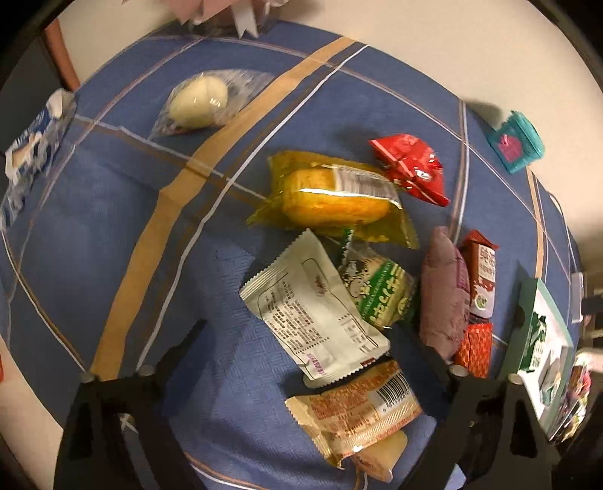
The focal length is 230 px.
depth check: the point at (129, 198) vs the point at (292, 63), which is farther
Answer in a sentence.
For the point at (129, 198) versus the point at (292, 63), the deeper object is the point at (292, 63).
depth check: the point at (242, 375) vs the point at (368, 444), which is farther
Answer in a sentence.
For the point at (242, 375) versus the point at (368, 444), the deeper object is the point at (242, 375).
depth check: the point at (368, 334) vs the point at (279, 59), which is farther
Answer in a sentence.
For the point at (368, 334) versus the point at (279, 59), the deeper object is the point at (279, 59).
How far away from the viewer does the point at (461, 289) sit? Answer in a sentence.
Measured from the camera, the point at (461, 289) is 13 cm away.
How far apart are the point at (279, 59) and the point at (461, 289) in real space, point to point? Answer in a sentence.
The distance from the point at (279, 59) to the point at (461, 289) is 31 cm.
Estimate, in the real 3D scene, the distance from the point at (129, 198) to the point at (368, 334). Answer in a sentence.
The distance from the point at (129, 198) to the point at (368, 334) is 20 cm.
